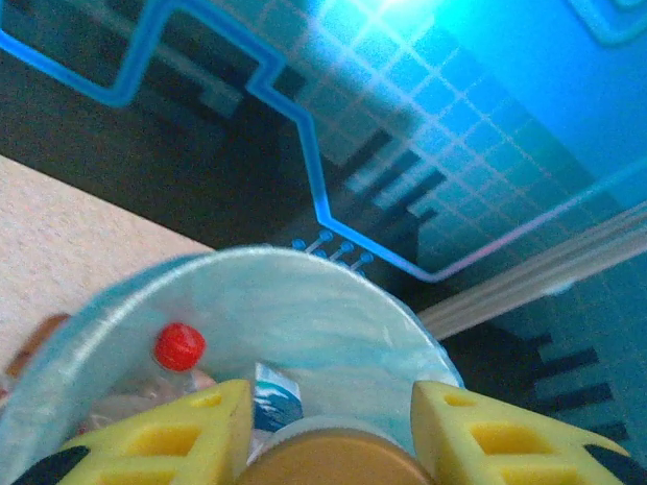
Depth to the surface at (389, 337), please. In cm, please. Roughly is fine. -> about 29 cm
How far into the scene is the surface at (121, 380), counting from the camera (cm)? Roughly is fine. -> about 25 cm
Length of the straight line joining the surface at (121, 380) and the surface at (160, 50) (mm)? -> about 287 mm
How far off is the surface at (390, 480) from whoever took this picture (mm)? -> about 66 mm
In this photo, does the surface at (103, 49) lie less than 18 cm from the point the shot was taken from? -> no
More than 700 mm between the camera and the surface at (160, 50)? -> no
